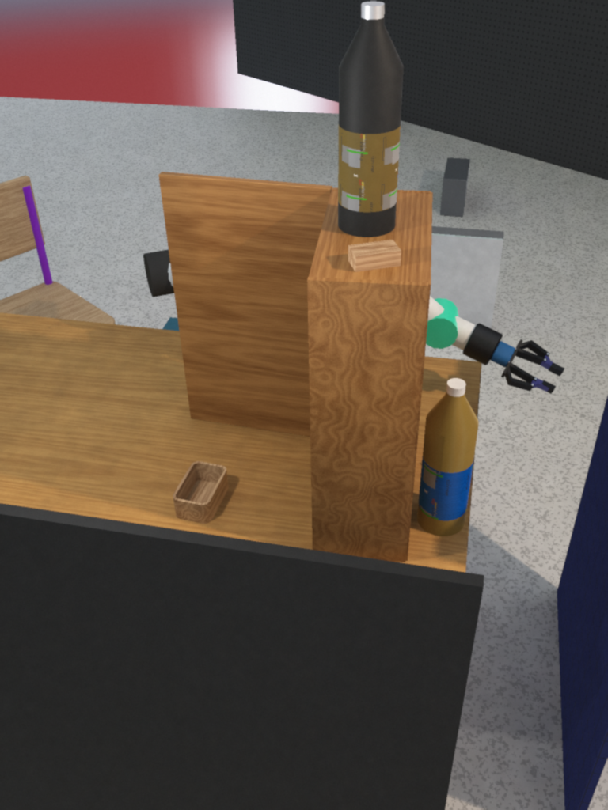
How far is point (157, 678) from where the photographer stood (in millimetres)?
1323

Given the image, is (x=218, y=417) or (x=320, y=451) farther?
(x=218, y=417)

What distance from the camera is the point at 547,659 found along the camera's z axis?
216.6 cm

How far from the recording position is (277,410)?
1.690 m

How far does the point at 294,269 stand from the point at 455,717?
797 mm

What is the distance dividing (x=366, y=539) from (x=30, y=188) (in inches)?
74.64

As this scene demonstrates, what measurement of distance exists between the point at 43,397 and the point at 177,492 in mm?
512

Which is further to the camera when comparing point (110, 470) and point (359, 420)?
point (110, 470)

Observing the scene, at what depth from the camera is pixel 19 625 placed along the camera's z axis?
131.6 cm

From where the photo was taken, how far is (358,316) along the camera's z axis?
114.1 cm

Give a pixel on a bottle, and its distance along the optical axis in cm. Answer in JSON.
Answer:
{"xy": [447, 462], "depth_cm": 137.3}

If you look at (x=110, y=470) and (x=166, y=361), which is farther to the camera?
(x=166, y=361)

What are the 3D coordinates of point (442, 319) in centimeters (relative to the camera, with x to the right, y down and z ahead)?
(28.5, -17.5, 167.2)

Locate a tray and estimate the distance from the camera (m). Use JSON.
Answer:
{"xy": [200, 492], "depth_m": 1.581}

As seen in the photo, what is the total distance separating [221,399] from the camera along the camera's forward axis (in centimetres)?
171.0

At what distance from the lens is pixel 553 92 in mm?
4723

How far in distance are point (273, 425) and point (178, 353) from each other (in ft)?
1.274

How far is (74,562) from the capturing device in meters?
1.184

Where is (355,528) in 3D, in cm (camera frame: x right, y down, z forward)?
(8.7, 21.1, 139.7)
